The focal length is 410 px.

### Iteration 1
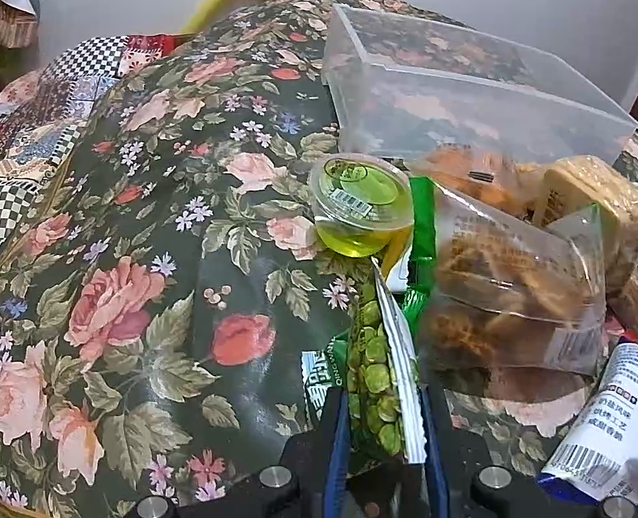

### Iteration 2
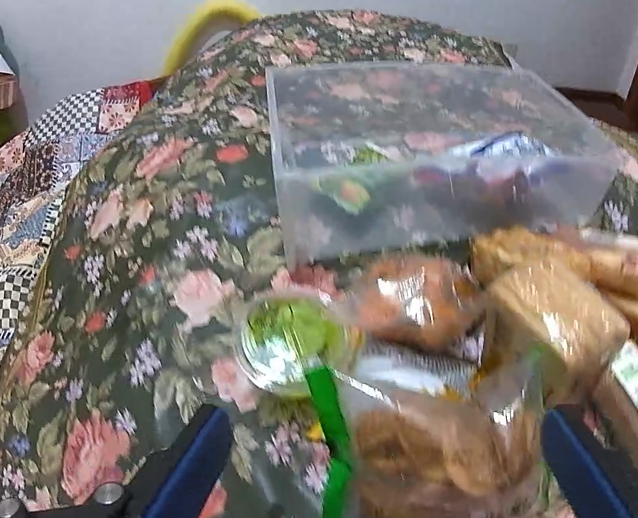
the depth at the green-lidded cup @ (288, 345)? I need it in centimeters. 18.7 cm
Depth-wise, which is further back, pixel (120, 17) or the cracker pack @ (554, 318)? pixel (120, 17)
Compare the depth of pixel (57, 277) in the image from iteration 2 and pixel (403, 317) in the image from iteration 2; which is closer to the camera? pixel (403, 317) in the image from iteration 2
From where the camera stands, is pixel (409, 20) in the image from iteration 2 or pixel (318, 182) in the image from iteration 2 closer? pixel (318, 182) in the image from iteration 2
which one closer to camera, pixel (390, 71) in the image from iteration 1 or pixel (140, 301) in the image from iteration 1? pixel (140, 301) in the image from iteration 1
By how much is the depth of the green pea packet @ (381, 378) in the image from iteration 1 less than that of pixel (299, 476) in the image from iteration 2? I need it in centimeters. 6.7 cm
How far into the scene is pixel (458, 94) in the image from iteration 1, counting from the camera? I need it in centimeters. 23.8 cm
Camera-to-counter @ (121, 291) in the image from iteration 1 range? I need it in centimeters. 19.1 cm
